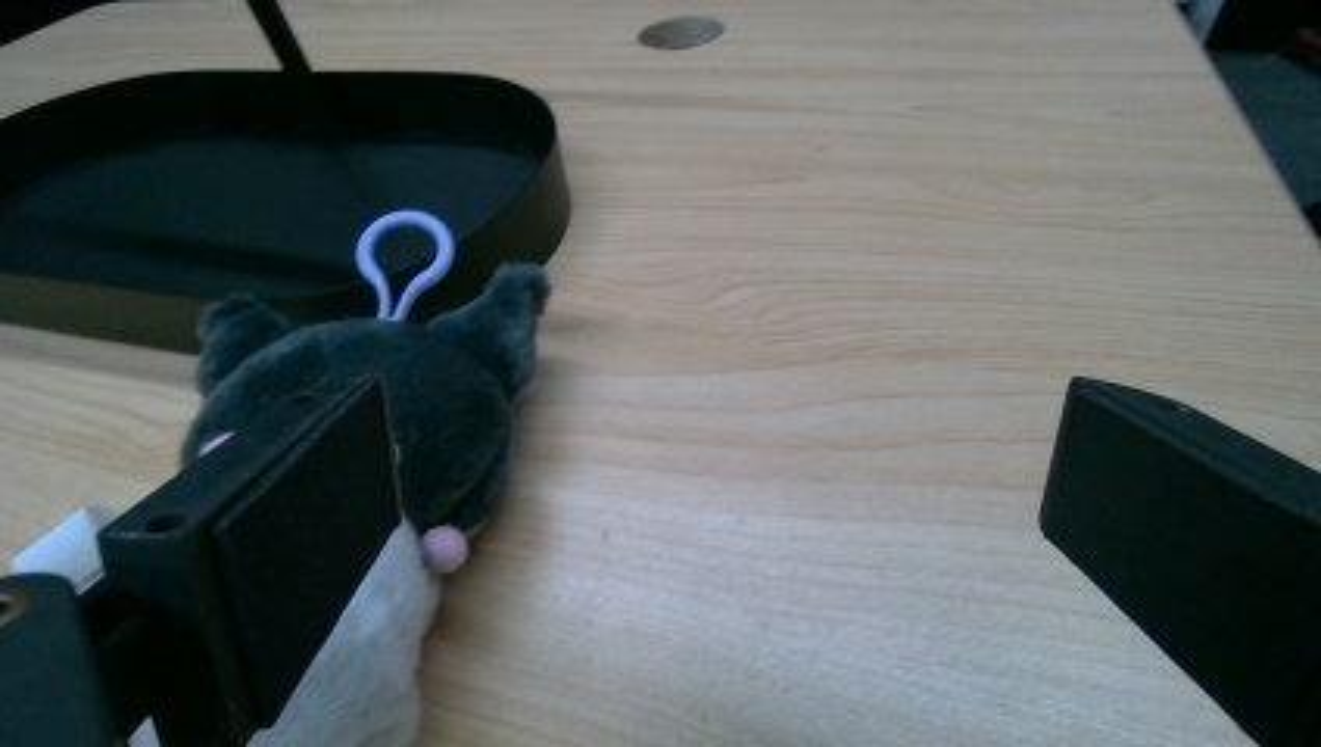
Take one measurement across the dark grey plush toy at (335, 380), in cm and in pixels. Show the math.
Physical size ≈ 8.0 cm
Opposite edges: (201, 363), (507, 402)
Size in the image = √((507 − 201)² + (402 − 363)²) = 308 px
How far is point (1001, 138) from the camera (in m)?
0.272
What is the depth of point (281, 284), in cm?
25.3
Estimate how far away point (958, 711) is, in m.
0.130
